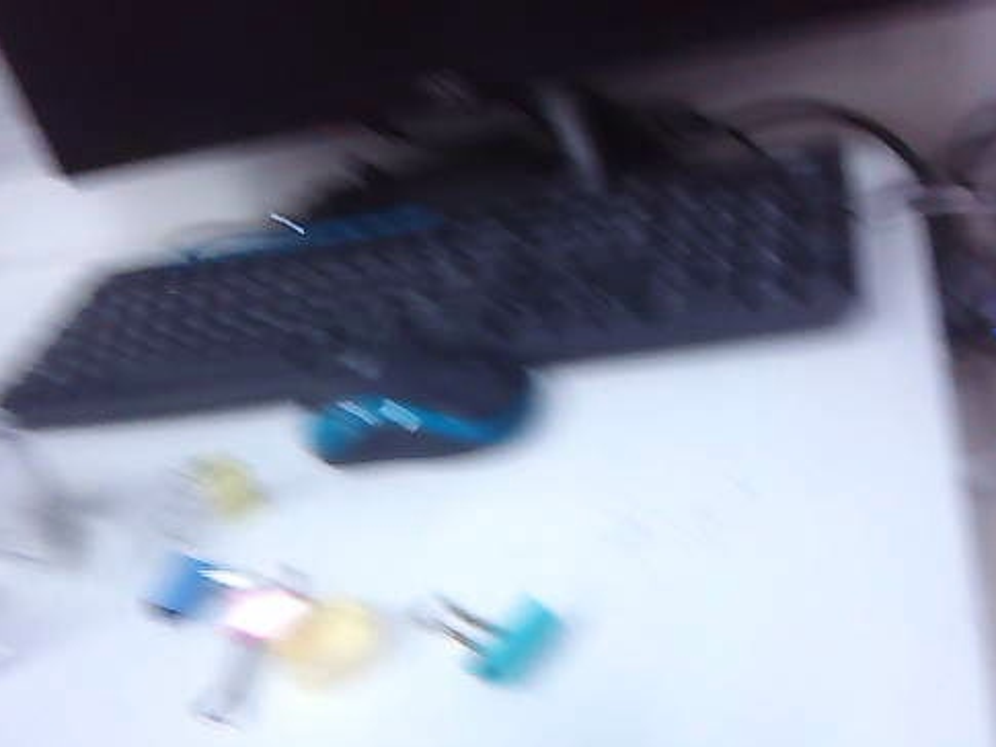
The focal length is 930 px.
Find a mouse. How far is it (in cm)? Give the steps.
Pixel: (415, 401)
Opposite edges: (316, 411), (531, 392)
Size in pixels = √((531 − 316)² + (411 − 392)²) = 216 px
Actual size ≈ 8.5 cm
Distance from the camera = focal length × actual size / size in pixels = 930 × 8.5 / 216 = 36.6 cm
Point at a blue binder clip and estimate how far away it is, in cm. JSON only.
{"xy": [506, 647], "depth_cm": 26.7}
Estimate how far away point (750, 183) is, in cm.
43.8
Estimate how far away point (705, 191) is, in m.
0.443
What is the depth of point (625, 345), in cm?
38.8
